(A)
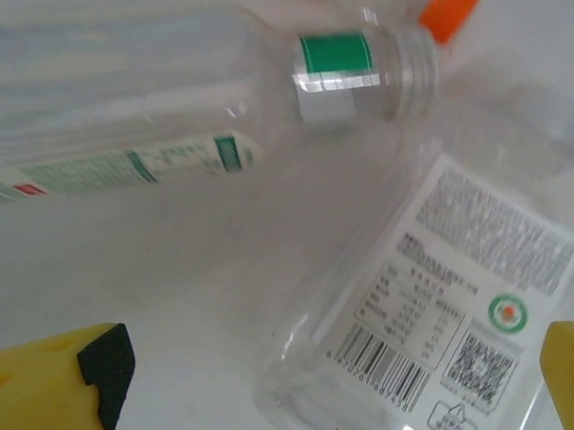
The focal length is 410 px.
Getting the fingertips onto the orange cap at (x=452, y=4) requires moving 0.052 m to the right, 0.067 m up and 0.129 m forward.
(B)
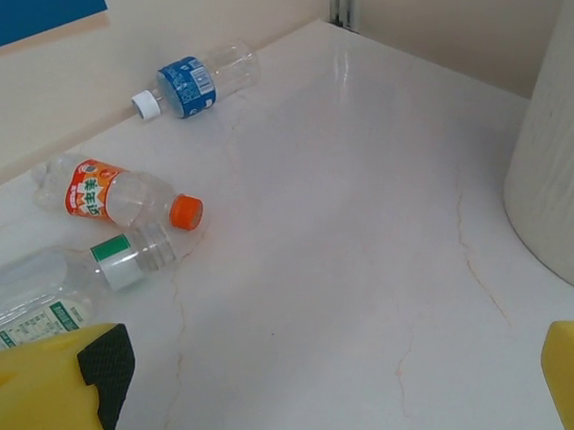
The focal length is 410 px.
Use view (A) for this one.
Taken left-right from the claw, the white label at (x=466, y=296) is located 0.044 m to the right.
